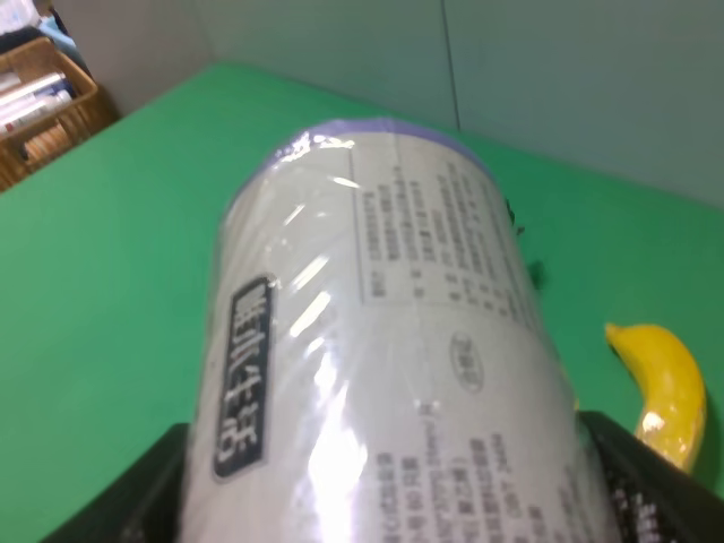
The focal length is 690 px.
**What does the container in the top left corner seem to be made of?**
Brown woven wicker

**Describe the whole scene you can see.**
A shiny white package printed with Chinese text fills the middle of the view, above a green surface. A yellow banana lies to the right, and a brown basket with some items in it is at the top left. Pale grey panels stand behind the green surface.

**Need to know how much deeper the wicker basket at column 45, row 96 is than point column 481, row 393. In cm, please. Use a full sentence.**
The wicker basket at column 45, row 96 sits deeper in the scene than point column 481, row 393, by 116.7 centimetres.

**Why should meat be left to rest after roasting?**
Resting helps the meat keep its juices when it is carved.

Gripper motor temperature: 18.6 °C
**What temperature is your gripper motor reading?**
18.6 °C

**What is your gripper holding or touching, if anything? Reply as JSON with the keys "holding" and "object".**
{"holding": true, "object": "white, shiny plastic-wrapped package with printed Chinese text"}

